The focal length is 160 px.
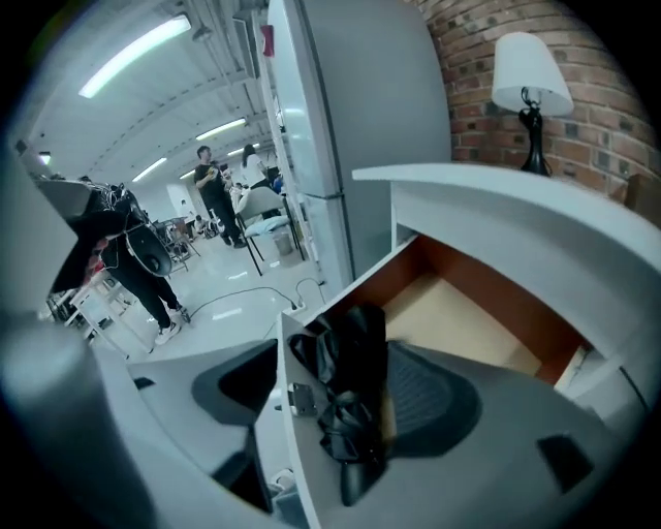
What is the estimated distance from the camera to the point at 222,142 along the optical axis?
2.82 meters

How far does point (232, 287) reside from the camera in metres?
1.47

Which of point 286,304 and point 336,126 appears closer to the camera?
point 336,126

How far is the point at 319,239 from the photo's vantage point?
67.6 centimetres

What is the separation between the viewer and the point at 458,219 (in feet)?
0.43

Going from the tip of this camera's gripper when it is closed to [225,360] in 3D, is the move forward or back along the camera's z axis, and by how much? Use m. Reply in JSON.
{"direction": "back", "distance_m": 0.050}

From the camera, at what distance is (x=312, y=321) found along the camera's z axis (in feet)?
0.90

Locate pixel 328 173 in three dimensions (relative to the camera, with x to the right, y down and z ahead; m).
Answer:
(-0.010, -0.233, 0.362)

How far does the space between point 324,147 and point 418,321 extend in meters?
0.44

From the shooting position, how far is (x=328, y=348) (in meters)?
0.18

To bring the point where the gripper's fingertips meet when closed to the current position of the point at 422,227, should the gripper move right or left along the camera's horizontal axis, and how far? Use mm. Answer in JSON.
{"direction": "right", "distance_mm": 130}

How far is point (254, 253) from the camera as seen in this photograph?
207.4 cm

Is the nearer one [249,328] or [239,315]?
[249,328]

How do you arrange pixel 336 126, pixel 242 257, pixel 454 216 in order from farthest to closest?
pixel 242 257, pixel 336 126, pixel 454 216

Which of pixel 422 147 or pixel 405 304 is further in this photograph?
pixel 422 147

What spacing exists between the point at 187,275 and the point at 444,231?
3.19 m

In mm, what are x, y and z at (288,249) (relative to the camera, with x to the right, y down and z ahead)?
(-529, -186, 1831)

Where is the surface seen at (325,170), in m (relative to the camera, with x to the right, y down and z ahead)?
(-0.017, -0.236, 0.357)

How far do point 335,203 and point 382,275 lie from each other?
0.802ft

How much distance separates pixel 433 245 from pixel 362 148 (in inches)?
12.29

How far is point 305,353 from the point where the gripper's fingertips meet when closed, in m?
0.14

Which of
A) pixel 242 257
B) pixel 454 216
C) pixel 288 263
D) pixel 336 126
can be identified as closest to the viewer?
pixel 454 216

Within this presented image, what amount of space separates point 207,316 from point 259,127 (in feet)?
14.25

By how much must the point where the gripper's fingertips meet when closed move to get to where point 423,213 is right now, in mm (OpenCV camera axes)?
(124, -119, 72)

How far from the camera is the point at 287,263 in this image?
1622 millimetres

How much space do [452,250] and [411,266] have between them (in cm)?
8.2

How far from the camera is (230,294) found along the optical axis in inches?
53.97
